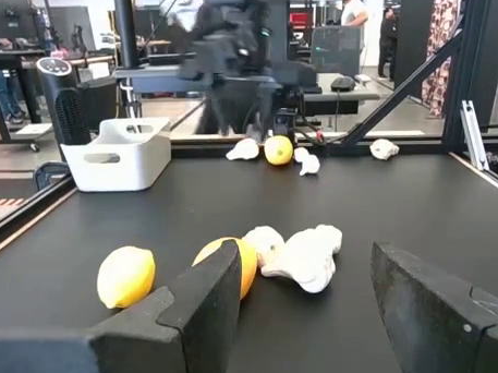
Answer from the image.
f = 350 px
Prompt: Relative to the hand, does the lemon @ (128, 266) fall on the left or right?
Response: Confirmed: left.

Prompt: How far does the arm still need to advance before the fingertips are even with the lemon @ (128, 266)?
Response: Approx. 19.0 cm.

